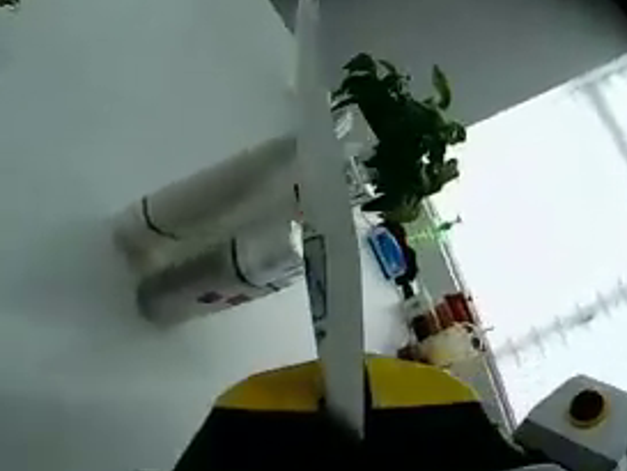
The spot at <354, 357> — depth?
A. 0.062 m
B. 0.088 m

B

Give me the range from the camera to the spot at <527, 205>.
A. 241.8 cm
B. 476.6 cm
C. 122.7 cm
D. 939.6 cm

A

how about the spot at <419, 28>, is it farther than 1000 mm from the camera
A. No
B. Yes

B

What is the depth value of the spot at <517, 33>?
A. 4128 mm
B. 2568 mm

B

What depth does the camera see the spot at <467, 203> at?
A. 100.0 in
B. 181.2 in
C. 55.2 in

A

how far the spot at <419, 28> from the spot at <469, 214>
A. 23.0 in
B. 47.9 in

B

